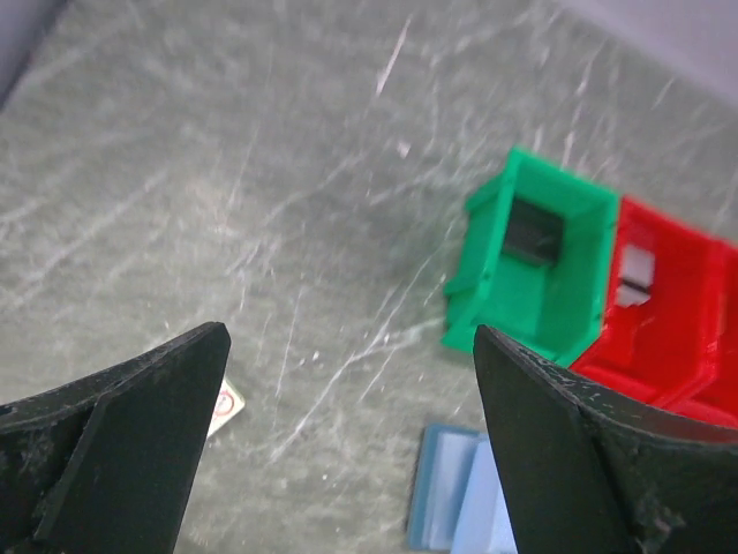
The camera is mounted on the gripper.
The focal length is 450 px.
Q: How far off is the spot at (377, 249) from whoever took this picture?
A: 17.0 inches
Q: From this vantage point, how far off is the spot at (123, 352)?
A: 14.1 inches
Q: Would the spot at (130, 208) be more than 6 inches from the camera in this shot? Answer yes or no.
A: yes
Q: Depth reading at the spot at (611, 208)?
A: 16.4 inches
Q: Give the depth of the spot at (141, 201) relative to the camera.
A: 15.0 inches
Q: How far is the spot at (405, 156) from me, looking through this camera?
A: 17.9 inches
